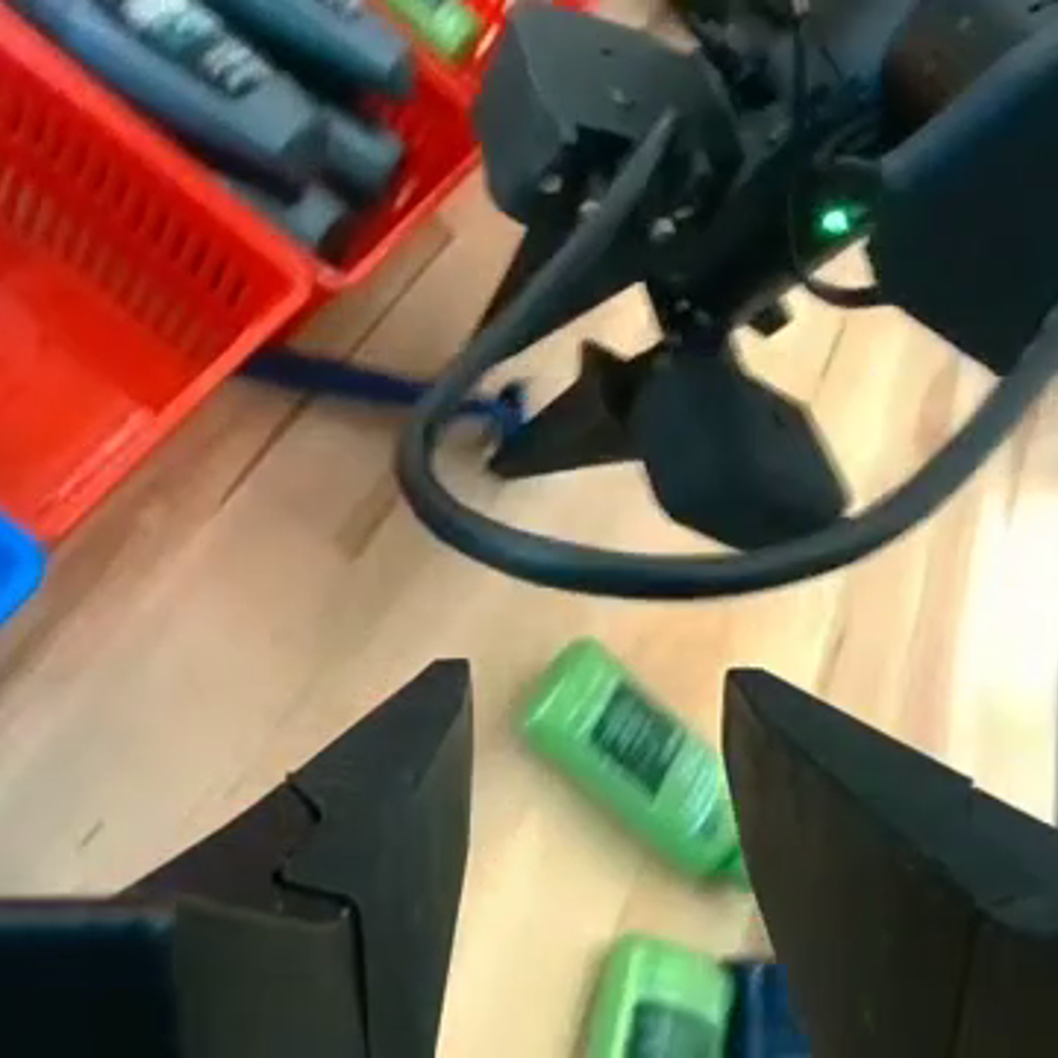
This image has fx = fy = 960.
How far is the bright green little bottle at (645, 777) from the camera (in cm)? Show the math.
Physical size: about 3.6 cm
Edge pixels: (613, 813), (686, 733)
Size in pixels = sqrt((686 - 613)^2 + (813 - 733)^2) = 108 px
Distance = focal length * physical size / size in pixels = 960 * 3.6 / 108 = 32.0 cm
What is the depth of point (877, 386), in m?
0.52
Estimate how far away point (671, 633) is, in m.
0.38
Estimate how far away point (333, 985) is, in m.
0.05
